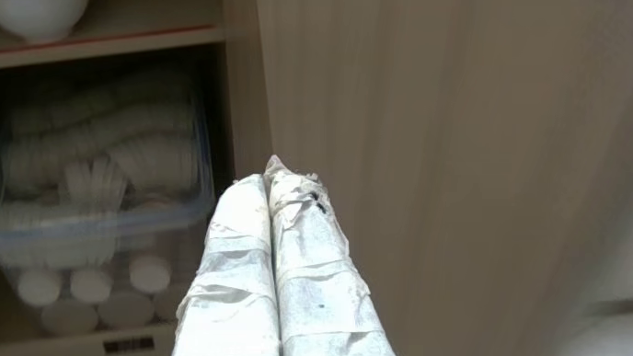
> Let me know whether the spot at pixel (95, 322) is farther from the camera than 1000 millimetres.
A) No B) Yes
A)
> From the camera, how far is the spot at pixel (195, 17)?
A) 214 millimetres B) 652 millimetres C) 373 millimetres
B)
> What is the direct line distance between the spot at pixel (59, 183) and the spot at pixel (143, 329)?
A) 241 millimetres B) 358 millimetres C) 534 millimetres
A)
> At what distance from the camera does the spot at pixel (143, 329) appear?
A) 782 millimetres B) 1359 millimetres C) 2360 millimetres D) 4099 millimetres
A)
